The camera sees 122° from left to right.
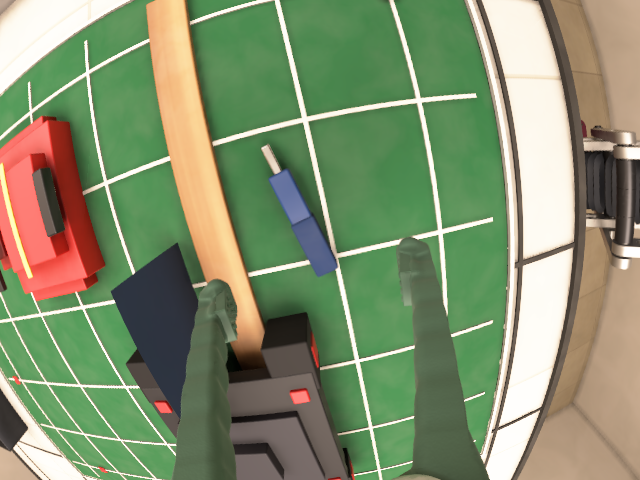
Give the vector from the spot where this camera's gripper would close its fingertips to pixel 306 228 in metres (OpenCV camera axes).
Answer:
(-0.007, -0.031, 0.066)

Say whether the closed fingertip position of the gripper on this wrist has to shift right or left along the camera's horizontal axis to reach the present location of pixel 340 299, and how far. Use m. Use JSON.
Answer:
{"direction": "right", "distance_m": 0.023}

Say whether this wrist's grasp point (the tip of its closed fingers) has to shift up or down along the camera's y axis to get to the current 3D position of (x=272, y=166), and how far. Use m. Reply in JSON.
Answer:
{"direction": "up", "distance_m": 0.080}

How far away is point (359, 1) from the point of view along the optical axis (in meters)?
0.206

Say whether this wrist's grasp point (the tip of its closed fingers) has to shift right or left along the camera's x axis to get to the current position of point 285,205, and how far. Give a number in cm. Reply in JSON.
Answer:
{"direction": "left", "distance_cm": 2.4}

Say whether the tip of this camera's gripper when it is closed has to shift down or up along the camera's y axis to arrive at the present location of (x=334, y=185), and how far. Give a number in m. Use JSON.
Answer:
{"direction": "up", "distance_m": 0.068}

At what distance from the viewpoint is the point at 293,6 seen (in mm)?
205

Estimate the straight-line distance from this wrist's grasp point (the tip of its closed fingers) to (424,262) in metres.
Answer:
0.064

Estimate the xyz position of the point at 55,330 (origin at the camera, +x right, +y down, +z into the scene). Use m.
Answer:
(-0.357, 0.122, 0.281)

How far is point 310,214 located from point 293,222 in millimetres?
15

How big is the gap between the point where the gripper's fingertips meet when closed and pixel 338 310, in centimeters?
12.0

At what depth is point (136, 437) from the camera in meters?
0.335

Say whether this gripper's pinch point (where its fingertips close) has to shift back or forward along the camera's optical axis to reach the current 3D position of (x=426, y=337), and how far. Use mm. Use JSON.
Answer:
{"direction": "back", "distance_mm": 87}

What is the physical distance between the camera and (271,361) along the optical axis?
234 millimetres

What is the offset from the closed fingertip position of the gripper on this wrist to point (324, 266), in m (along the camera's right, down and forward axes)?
(0.007, 0.000, 0.075)

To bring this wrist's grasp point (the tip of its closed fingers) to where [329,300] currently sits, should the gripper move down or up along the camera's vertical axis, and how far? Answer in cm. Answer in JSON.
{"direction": "down", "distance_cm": 3.5}

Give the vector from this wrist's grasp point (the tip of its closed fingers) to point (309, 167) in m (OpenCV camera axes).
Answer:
(-0.005, -0.082, 0.073)

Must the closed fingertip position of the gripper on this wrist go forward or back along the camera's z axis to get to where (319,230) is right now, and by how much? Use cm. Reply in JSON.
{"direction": "forward", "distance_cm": 6.8}

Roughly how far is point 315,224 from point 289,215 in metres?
0.022

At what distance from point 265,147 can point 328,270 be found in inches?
4.43
